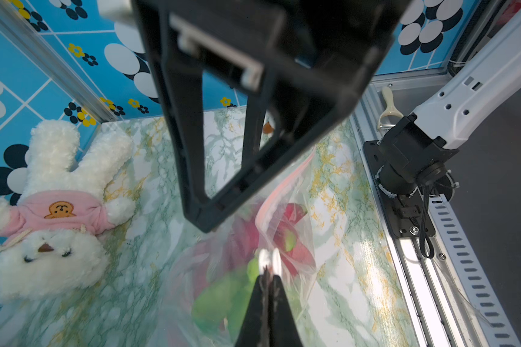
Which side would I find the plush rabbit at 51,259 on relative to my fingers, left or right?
Left.
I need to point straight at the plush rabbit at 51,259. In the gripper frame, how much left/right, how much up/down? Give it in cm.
Left: 33.7 centimetres, down: 17.4 centimetres.
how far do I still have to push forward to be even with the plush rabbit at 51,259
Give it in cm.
Roughly 16.6 centimetres.
